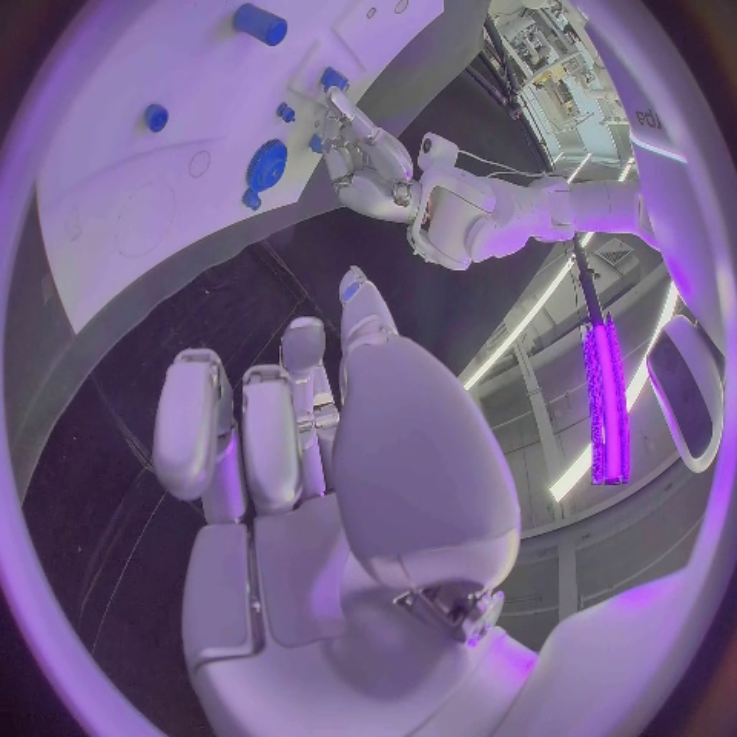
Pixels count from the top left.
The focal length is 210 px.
Am I right that pixel (435, 337) is closer to the camera than pixel (220, 249), or not? Format: JSON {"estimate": false}
Am I right that pixel (277, 277) is closer to the camera than pixel (312, 151), or not? Format: JSON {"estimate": false}
Am I right that pixel (269, 266) is closer to the camera than pixel (294, 145), or not? Format: JSON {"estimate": false}
Now find how far pixel (220, 249) is from pixel (277, 277). (in inches) Format: JSON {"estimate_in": 21.6}
What's the depth to pixel (229, 241)? (in inches) Format: JSON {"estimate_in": 10.2}
